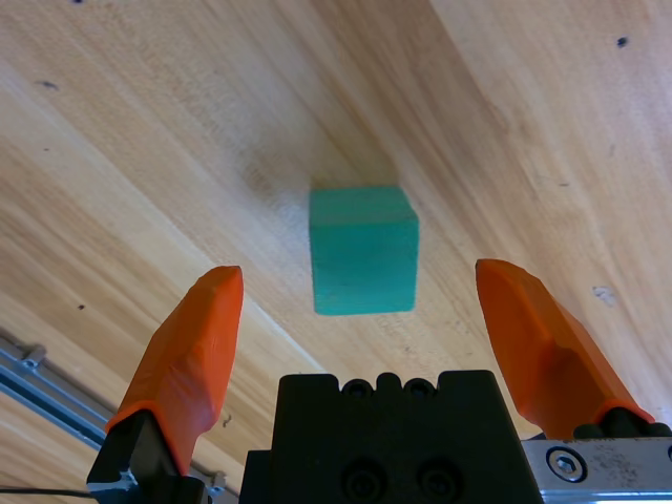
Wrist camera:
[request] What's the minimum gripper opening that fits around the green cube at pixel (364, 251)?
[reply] 1.6 in
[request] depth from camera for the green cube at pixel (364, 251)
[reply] 6.0 in
